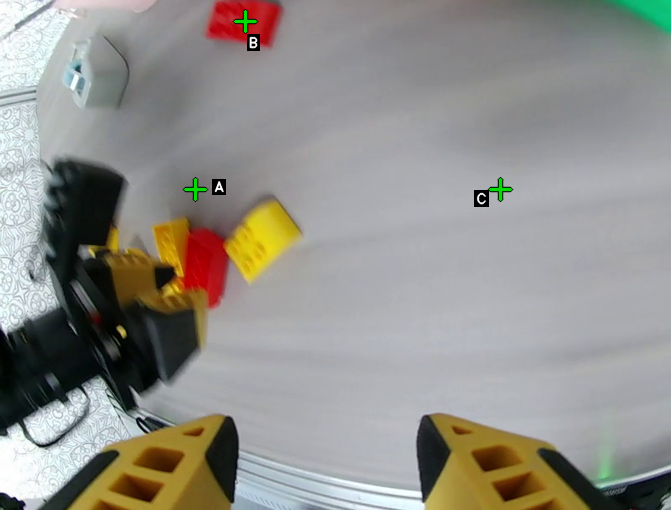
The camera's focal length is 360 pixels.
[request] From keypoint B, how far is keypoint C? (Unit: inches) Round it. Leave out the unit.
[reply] 8
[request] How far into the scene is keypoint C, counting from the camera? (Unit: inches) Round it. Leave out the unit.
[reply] 7
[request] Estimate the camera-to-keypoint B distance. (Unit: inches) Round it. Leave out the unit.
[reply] 7
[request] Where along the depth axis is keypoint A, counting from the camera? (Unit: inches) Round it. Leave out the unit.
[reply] 11
